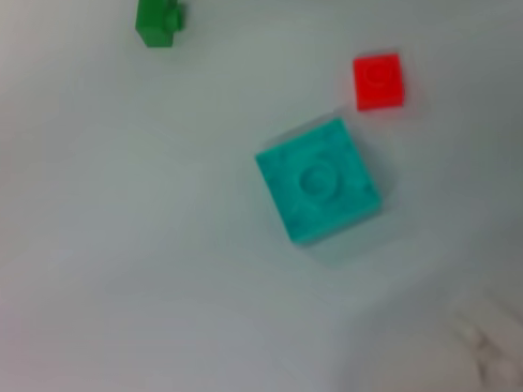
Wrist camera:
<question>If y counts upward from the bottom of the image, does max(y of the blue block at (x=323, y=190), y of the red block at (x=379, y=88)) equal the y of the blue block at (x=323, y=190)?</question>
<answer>no</answer>
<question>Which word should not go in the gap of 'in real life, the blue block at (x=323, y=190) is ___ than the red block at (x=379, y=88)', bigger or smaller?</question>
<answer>smaller</answer>
